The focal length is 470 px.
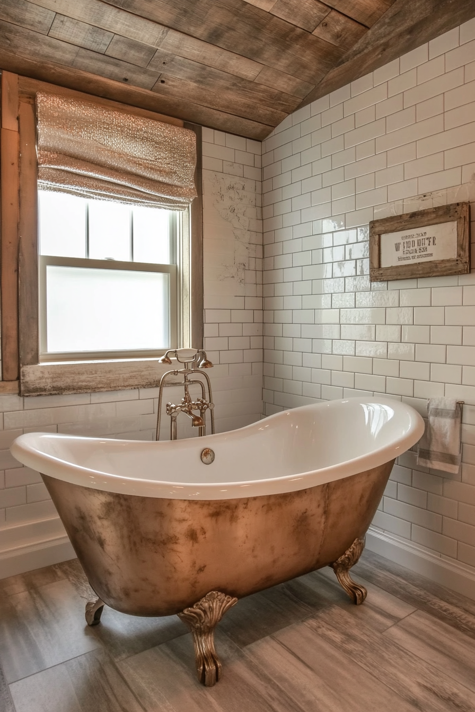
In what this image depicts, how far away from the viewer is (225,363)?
3.12 meters

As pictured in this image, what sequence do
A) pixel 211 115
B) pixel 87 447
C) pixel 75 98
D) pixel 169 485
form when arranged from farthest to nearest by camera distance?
pixel 211 115 → pixel 75 98 → pixel 87 447 → pixel 169 485

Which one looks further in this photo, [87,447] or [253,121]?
[253,121]

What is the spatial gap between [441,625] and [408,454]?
0.76 metres

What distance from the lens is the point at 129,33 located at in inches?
88.3

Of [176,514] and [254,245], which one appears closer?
[176,514]

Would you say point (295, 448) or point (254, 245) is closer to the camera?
point (295, 448)

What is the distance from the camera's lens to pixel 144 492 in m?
1.45

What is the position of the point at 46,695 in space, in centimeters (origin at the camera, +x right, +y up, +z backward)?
(-63, -111, -154)

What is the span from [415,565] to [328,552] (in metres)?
0.70

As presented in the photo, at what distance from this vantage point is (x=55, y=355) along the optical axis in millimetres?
2586

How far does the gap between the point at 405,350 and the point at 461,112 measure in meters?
1.10

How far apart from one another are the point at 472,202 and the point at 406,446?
1.11m

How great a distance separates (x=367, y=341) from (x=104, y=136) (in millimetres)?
1792

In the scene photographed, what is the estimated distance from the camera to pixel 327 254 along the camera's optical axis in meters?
2.79

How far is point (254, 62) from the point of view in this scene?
2.57 m

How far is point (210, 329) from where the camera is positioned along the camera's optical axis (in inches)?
119

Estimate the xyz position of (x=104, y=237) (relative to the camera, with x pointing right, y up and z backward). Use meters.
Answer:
(-0.78, 0.69, -2.75)

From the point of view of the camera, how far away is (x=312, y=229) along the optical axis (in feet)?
9.47

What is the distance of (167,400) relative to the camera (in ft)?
9.34

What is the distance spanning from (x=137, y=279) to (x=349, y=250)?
126 cm

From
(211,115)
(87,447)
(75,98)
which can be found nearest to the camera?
(87,447)

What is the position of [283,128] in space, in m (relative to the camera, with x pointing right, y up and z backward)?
(0.30, 1.48, -3.07)
